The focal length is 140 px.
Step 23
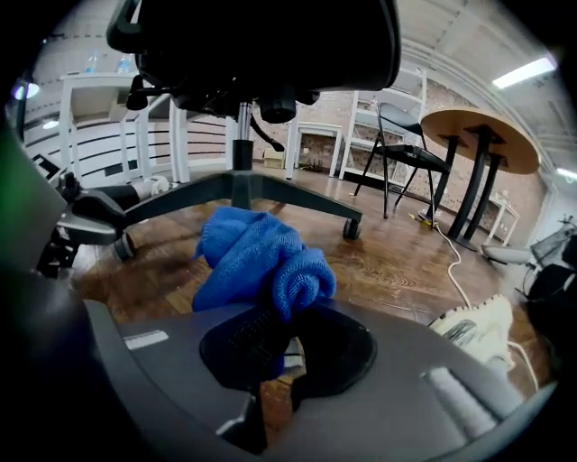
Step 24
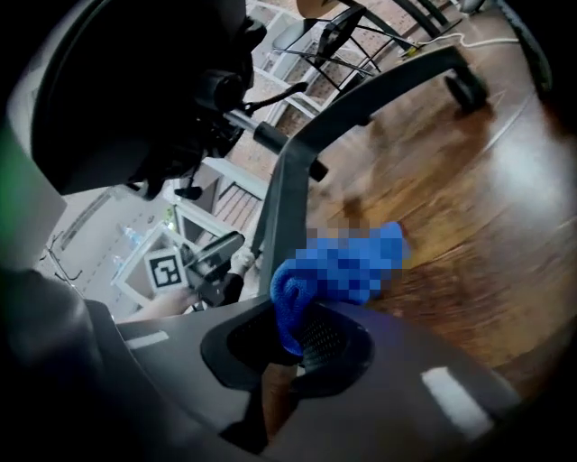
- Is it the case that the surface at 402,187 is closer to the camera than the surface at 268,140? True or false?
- true
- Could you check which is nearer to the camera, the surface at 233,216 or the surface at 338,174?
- the surface at 338,174
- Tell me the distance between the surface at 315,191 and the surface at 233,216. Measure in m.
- roughly 2.49 m
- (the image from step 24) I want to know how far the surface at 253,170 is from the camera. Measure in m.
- roughly 2.97 m
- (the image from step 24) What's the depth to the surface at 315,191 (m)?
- roughly 0.49 m
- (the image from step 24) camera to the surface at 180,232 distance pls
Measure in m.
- roughly 1.18 m
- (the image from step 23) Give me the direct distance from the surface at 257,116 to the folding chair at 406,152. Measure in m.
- roughly 3.07 m
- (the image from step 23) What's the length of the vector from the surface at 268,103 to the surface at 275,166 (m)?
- roughly 2.07 m
